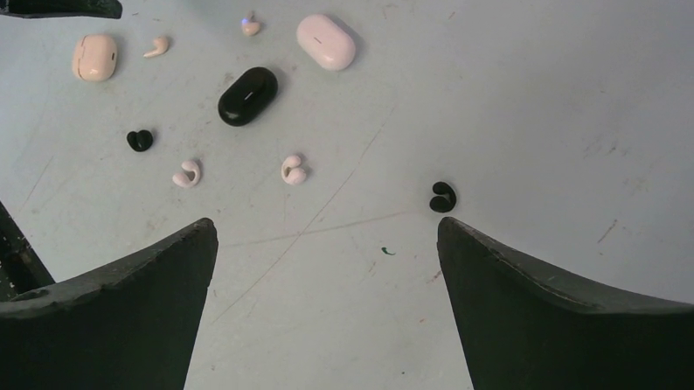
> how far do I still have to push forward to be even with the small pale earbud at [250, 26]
about 29.3 centimetres
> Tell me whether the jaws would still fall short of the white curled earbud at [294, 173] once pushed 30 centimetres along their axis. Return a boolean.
false
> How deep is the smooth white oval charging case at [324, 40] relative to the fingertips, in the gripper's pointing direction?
about 25.1 centimetres
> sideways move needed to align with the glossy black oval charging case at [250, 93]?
7.2 centimetres to the left
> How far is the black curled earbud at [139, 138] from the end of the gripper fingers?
about 30.3 centimetres
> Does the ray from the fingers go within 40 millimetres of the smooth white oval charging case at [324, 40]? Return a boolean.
false
